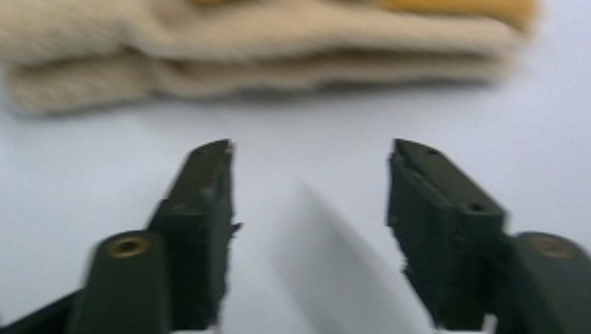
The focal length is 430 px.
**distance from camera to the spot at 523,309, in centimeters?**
About 6.4 cm

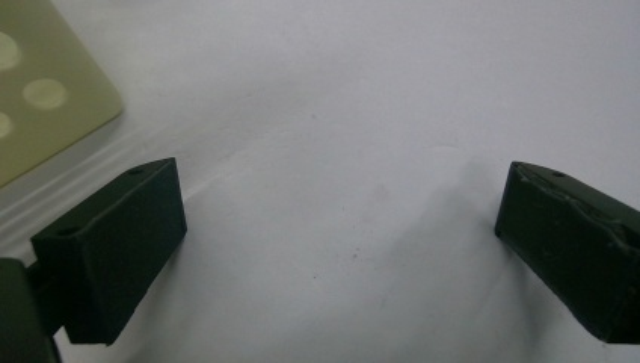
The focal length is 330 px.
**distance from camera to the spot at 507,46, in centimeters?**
About 13.1 cm

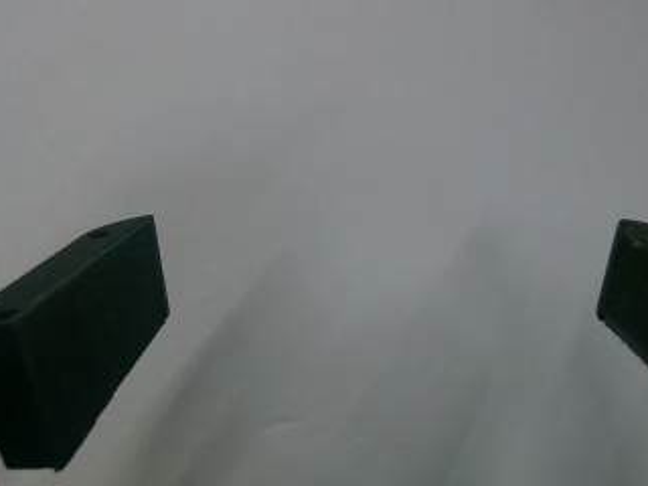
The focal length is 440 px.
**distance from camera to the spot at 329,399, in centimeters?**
About 11.5 cm

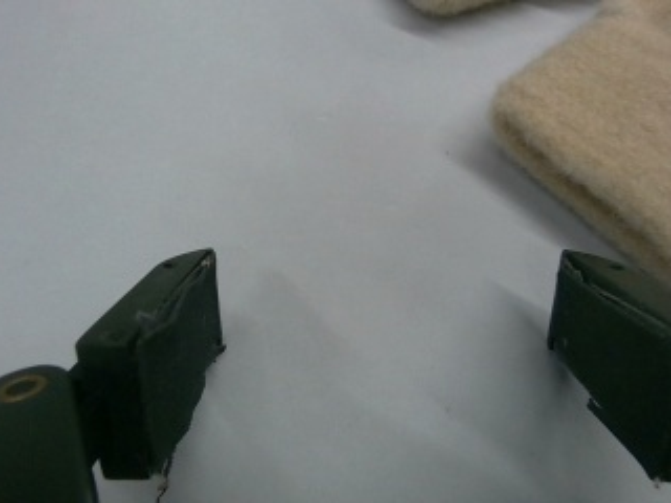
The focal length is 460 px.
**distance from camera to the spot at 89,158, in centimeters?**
About 13.7 cm

